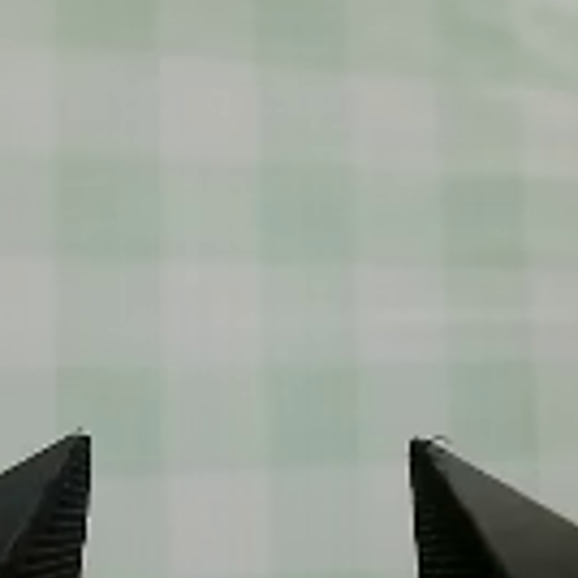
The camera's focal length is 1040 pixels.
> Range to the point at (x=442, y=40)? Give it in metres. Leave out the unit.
0.434
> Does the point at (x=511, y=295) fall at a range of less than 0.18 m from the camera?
no
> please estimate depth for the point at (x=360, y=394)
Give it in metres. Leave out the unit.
0.400
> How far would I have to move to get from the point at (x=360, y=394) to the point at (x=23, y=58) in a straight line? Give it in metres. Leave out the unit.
0.177
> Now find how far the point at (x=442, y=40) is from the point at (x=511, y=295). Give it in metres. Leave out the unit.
0.109
